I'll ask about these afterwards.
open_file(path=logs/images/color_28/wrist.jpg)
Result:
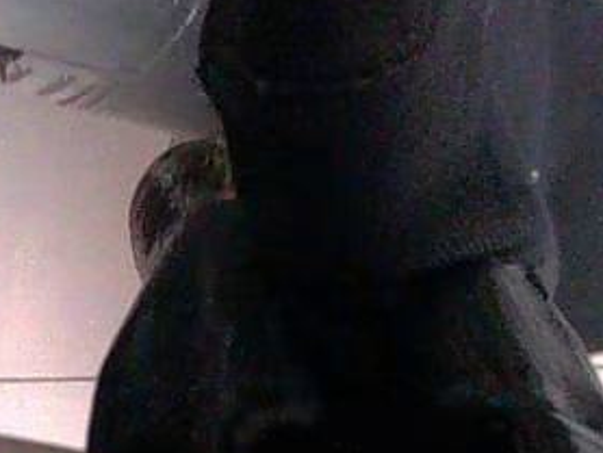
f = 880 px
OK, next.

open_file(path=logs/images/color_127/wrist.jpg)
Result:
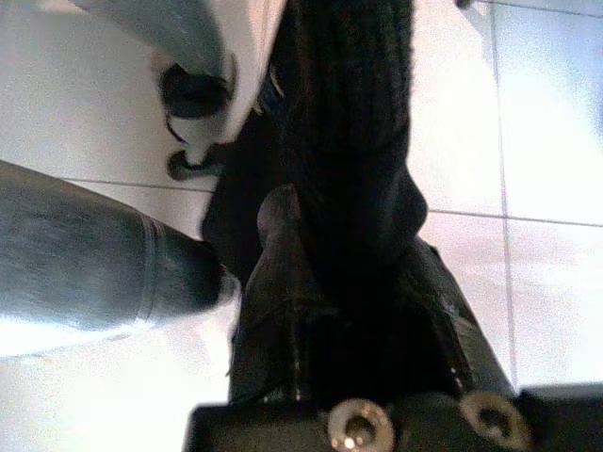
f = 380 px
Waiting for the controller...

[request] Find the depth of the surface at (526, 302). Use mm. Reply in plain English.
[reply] That's 745 millimeters.
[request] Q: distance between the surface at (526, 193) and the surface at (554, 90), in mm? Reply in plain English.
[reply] Estimated: 262 millimeters.
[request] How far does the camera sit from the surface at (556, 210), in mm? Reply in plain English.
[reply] The camera is 789 millimeters from the surface at (556, 210).
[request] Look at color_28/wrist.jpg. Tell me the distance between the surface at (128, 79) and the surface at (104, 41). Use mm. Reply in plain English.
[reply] Close to 23 millimeters.
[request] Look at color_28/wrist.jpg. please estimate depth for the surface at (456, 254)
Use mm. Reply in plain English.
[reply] That's 66 millimeters.
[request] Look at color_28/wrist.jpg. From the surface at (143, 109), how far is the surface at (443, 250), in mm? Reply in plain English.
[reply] About 286 millimeters.
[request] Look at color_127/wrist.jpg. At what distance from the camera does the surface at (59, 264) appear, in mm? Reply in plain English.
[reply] Depth: 148 millimeters.
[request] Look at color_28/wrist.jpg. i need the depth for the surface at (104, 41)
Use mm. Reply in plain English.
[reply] That's 298 millimeters.
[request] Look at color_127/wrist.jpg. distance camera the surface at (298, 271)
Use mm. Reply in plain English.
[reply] It's roughly 64 millimeters from the lens.
